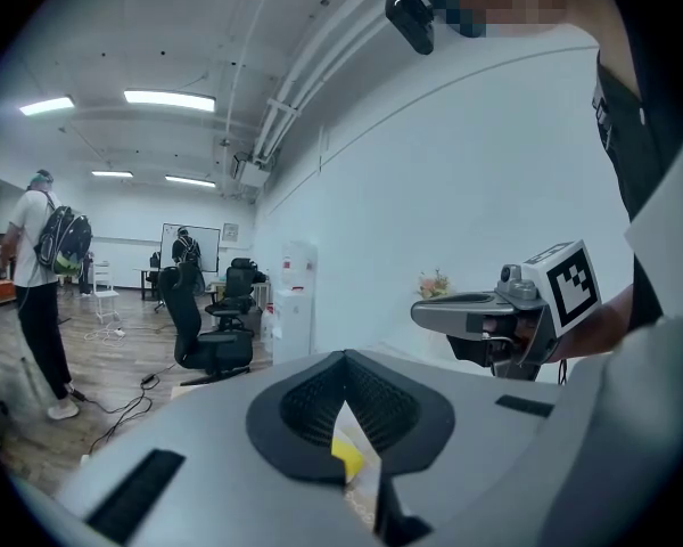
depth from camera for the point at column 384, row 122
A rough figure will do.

0.9 m

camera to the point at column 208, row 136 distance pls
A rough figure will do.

2.1 m

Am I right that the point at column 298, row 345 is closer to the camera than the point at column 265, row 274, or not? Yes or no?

yes

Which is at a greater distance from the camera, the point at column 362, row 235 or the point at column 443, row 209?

the point at column 362, row 235

